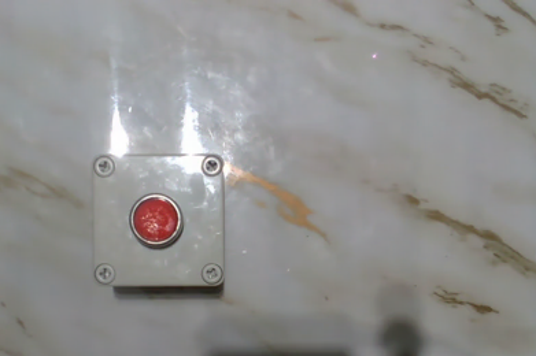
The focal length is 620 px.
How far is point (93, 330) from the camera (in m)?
0.428
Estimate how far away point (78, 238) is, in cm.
42.7
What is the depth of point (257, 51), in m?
0.424
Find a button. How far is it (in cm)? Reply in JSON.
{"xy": [155, 218], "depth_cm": 33.6}
